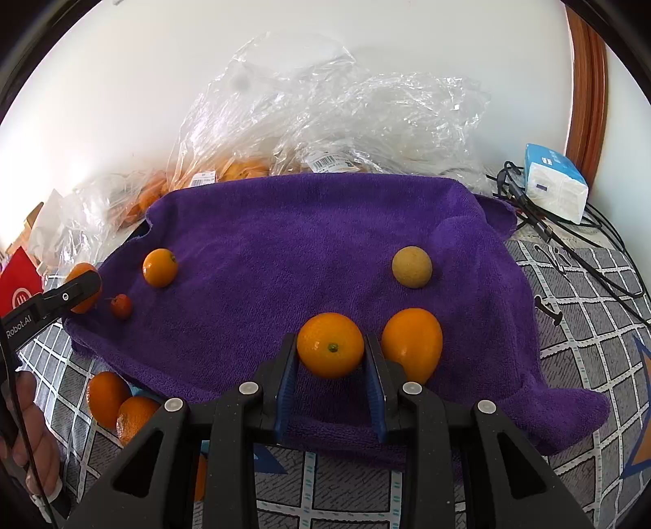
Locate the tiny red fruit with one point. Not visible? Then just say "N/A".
(121, 305)

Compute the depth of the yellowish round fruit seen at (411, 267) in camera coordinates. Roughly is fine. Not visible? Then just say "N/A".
The camera sees the yellowish round fruit seen at (411, 267) at a depth of 0.15 m.

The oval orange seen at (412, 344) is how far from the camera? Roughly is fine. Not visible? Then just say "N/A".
The distance between the lens and the oval orange seen at (412, 344) is 0.11 m.

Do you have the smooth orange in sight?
yes

